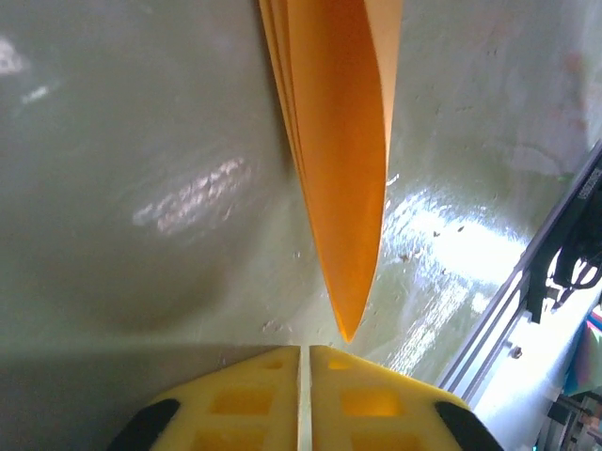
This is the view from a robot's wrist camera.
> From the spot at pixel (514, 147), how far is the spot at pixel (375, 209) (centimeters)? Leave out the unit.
11.8
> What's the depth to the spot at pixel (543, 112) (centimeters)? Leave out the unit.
17.4
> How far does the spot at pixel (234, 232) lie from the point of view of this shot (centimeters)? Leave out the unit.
7.0
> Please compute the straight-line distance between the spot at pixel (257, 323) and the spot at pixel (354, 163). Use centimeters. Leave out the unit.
4.0
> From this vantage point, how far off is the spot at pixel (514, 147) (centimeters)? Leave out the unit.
16.0
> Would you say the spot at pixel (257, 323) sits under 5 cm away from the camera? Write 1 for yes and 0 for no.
0
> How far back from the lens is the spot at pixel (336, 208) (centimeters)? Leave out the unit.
7.4
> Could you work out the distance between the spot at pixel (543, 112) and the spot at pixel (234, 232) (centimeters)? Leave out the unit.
17.4
